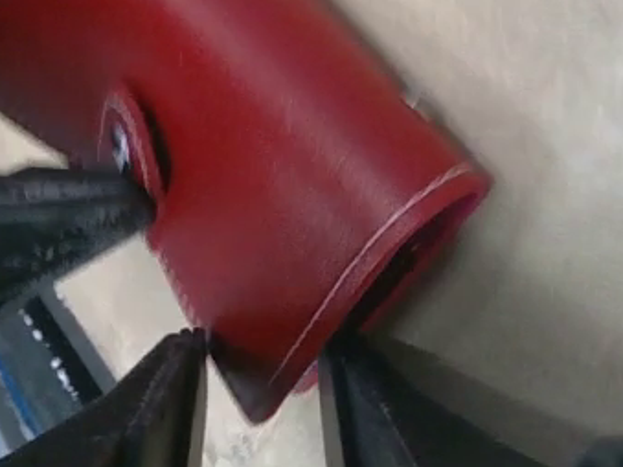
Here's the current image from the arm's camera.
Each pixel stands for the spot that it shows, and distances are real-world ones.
How far from the spot at pixel x=355, y=72 is the spot at pixel x=471, y=269?
About 3.6 cm
How far from the spot at pixel x=282, y=331 is the spot at pixel x=289, y=78?
About 3.8 cm
How far from the spot at pixel x=318, y=455 is the spot at pixel x=300, y=43?
About 10.2 cm
Estimate how far from the lens the spot at pixel x=289, y=78 is.
About 11.3 cm
Tell me how far into the scene the spot at pixel x=300, y=43 sits, measured from the camera.
About 11.5 cm
How much depth separates the spot at pixel x=355, y=72 from the spot at pixel x=318, y=455?
About 6.9 cm
